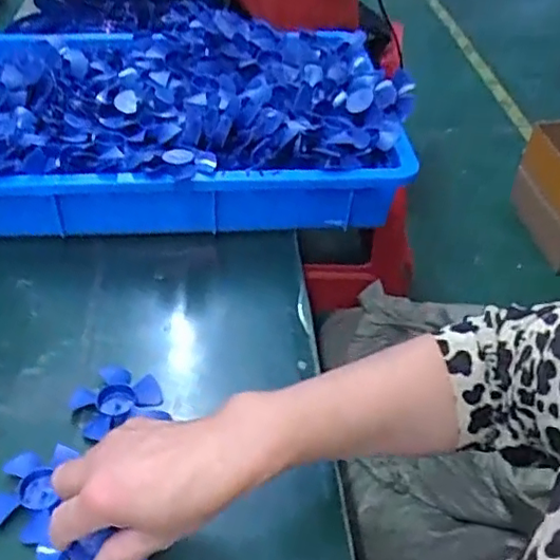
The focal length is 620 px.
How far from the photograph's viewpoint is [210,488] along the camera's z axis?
0.34 m

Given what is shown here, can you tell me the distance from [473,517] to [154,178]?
712 millimetres

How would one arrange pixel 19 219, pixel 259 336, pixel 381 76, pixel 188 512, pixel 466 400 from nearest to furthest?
pixel 188 512 → pixel 466 400 → pixel 259 336 → pixel 19 219 → pixel 381 76

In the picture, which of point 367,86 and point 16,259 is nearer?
point 16,259

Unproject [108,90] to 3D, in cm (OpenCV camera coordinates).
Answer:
(-19.0, -20.8, 68.6)

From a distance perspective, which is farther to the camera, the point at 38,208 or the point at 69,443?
the point at 38,208

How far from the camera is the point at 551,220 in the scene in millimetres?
1562

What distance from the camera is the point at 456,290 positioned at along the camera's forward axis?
1.88 m

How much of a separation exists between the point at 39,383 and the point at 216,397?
0.492 ft

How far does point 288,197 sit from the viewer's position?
62.9 centimetres

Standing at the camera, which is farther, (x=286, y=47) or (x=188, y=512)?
(x=286, y=47)

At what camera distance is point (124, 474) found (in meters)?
0.33

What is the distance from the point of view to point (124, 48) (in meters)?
0.79

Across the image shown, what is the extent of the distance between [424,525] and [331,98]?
666 mm

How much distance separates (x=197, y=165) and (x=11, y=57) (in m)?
0.33

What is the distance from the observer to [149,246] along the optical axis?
0.65 metres

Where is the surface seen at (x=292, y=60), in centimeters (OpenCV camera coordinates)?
(1.2, -24.8, 72.8)

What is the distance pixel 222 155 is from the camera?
637 mm

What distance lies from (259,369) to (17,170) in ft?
0.99

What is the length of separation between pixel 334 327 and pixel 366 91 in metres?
0.69

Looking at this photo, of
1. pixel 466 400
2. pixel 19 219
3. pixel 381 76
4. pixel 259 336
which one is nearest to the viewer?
pixel 466 400

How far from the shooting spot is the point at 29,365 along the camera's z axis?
0.52m

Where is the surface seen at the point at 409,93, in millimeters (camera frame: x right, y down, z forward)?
(139, -202, 705)
